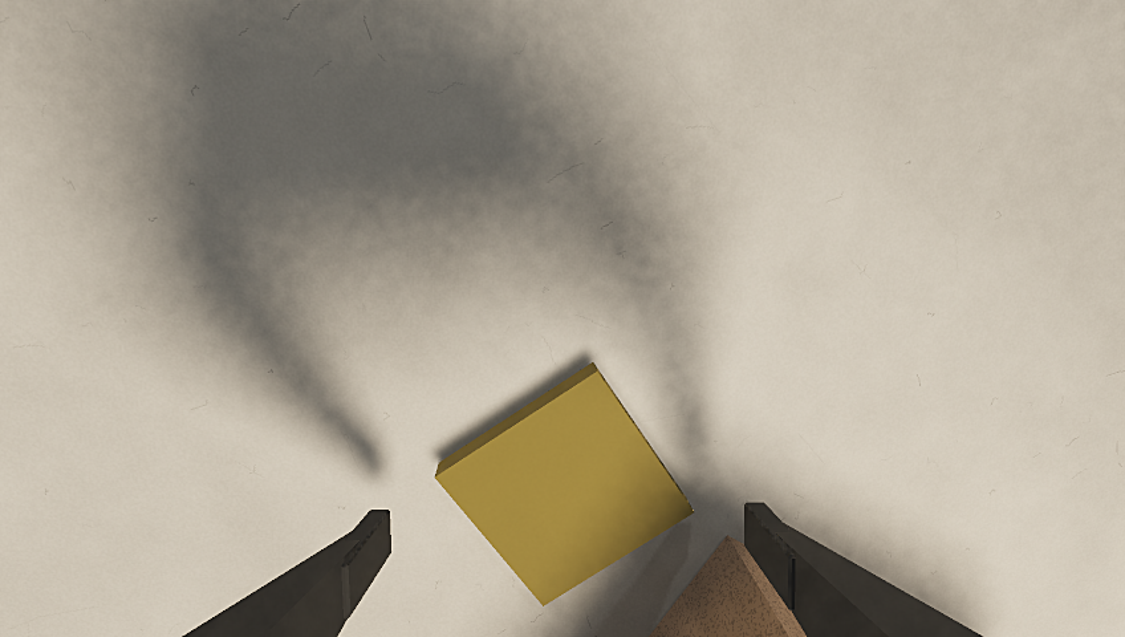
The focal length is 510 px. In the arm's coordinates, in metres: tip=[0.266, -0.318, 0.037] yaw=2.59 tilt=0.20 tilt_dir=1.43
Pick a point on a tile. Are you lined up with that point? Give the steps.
Tile: pixel (564, 486)
Going straight down, the gripper lands at: (562, 495)
Offset right in the picture ~ 0.000 m
Offset up in the picture ~ 0.002 m
Picture right, in the arm's axes = (cos(yaw), sin(yaw)) = (cos(2.59), sin(2.59)) = (-0.852, 0.524)
Picture up, in the arm's axes = (-sin(yaw), cos(yaw)) = (-0.524, -0.852)
Move = offset right * picture right + offset up * picture up = 0.000 * (-0.852, 0.524) + 0.002 * (-0.524, -0.852) = (-0.001, -0.002) m
Target = tip + move = (0.266, -0.318) + (-0.001, -0.002) = (0.265, -0.320) m
Length of the move = sqrt((-0.001)**2 + (-0.002)**2) = 0.002 m
Lined up (within 0.02 m)? 0.002 < 0.02, so yes
